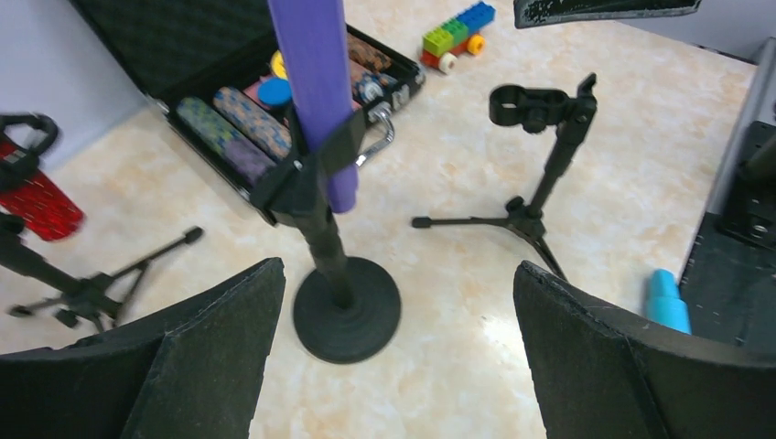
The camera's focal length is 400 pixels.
(1) Euclidean distance, fingertips → the bare tripod at pixel (540, 109) (centimeters)?
Solution: ~20 cm
(2) Which direction, left or right, aligns the end effector with the glittery red microphone at pixel (33, 200)?
Solution: Left
(3) Must the end effector translate rightward to align with the purple microphone at pixel (308, 20)? True or false?
Solution: False
(4) How far away along the pointing direction is the purple microphone at pixel (308, 20) from the gripper fingertips (centimeters)?
Solution: ~10 cm
(5) The glittery red microphone at pixel (33, 200) — depth (centimeters)?
Solution: ~33 cm
